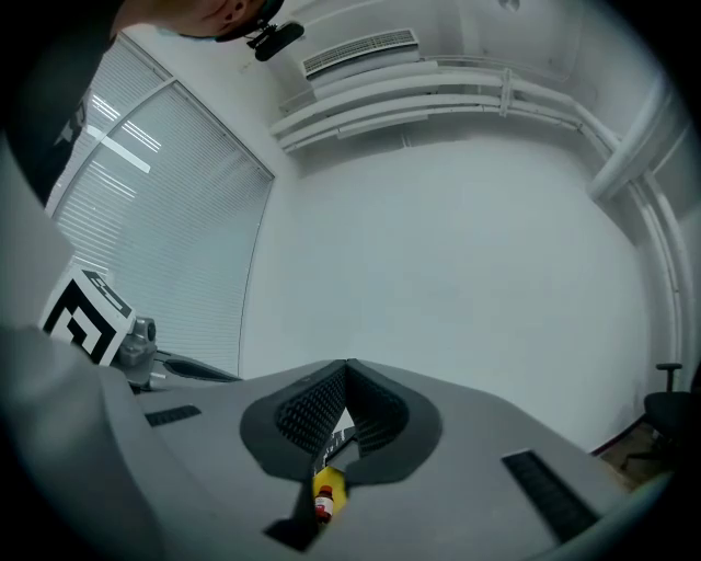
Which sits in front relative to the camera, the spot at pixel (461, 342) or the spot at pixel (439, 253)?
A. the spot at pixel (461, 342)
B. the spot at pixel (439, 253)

A. the spot at pixel (461, 342)

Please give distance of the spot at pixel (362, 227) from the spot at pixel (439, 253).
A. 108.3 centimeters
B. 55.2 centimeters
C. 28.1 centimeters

B. 55.2 centimeters

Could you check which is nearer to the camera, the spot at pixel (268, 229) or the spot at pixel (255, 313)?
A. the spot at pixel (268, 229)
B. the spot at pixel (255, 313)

B. the spot at pixel (255, 313)

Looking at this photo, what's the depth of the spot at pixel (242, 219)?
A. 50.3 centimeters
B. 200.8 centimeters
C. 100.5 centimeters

C. 100.5 centimeters

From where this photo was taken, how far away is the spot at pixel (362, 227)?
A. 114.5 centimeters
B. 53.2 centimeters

A. 114.5 centimeters

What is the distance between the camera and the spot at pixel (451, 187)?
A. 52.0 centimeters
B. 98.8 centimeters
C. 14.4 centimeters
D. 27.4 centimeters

B. 98.8 centimeters

